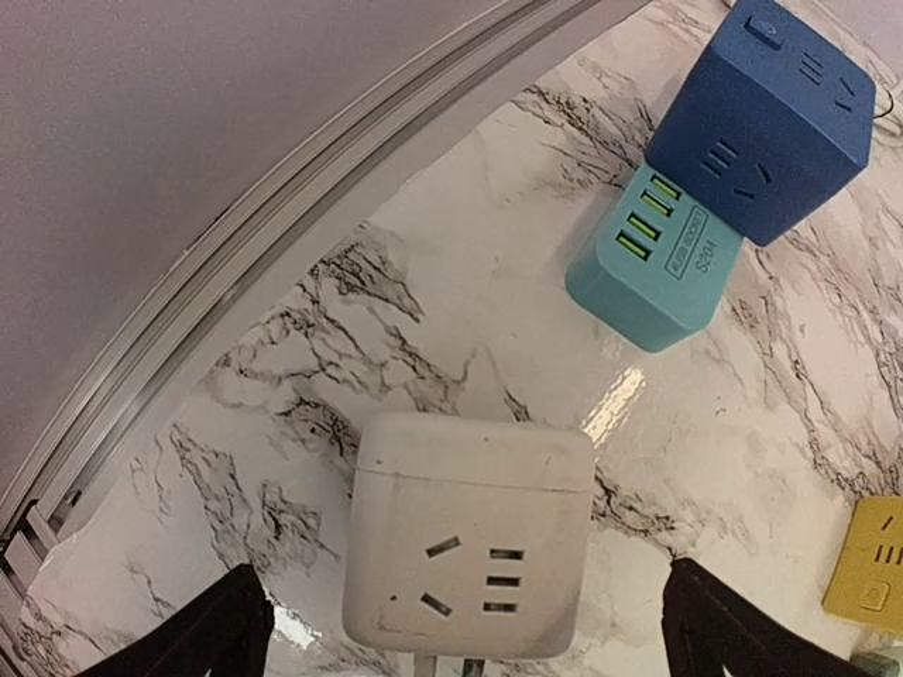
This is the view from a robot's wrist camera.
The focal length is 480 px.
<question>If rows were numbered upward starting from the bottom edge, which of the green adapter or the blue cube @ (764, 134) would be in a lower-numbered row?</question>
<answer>The green adapter</answer>
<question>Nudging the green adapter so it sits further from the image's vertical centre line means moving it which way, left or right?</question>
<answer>Right</answer>
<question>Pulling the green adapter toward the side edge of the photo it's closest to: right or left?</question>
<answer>Right</answer>
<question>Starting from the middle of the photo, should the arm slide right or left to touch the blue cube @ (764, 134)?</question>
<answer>Right</answer>
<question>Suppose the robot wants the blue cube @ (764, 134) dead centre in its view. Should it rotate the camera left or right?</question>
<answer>Right</answer>
